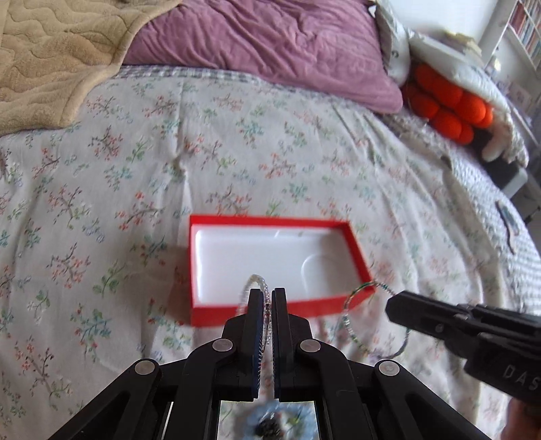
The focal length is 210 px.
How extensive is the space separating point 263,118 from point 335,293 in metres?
0.311

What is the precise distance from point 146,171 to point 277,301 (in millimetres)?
289

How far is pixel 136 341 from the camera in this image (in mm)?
186

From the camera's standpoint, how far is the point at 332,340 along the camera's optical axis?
9.71 inches

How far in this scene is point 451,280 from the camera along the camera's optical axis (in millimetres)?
344

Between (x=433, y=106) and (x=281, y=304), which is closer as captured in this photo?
(x=281, y=304)

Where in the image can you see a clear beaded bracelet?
(256, 277)

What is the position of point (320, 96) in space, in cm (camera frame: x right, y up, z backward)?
(12.7, 33.8, -56.9)

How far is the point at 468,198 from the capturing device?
1.437 feet

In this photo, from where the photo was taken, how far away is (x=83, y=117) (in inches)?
11.67

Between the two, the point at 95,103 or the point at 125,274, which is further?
the point at 95,103

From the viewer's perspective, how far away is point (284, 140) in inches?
15.87

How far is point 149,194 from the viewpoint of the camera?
0.281 m

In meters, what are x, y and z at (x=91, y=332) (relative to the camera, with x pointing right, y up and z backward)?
(-0.171, -0.100, -0.174)

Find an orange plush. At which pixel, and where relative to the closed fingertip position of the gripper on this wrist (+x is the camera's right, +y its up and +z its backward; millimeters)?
(450,105), offset (636, 468, -499)

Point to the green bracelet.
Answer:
(344, 318)

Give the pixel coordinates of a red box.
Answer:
(216, 316)

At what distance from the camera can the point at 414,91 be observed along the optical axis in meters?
0.713

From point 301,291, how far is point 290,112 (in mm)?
342

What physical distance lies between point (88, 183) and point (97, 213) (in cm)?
5.7

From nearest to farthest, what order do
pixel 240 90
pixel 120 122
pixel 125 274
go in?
pixel 125 274, pixel 120 122, pixel 240 90
